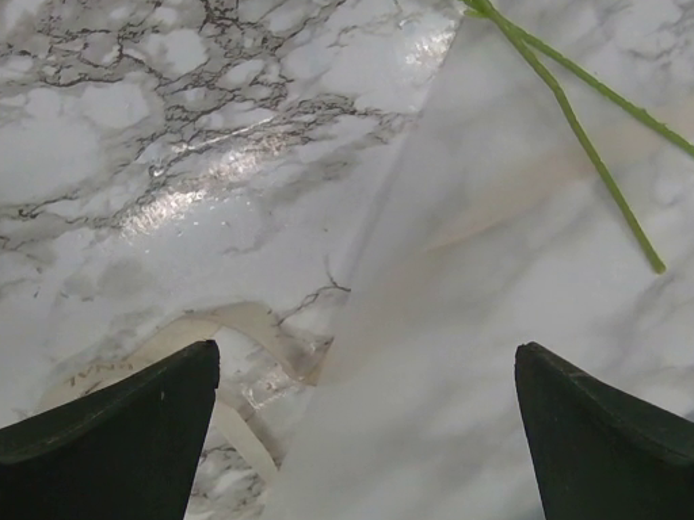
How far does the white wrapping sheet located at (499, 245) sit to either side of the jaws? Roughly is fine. Right 8 centimeters
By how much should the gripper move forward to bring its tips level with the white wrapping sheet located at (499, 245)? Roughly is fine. Around 15 centimeters
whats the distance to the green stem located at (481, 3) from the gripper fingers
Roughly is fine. Around 23 centimeters
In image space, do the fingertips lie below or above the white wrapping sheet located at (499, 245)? Below
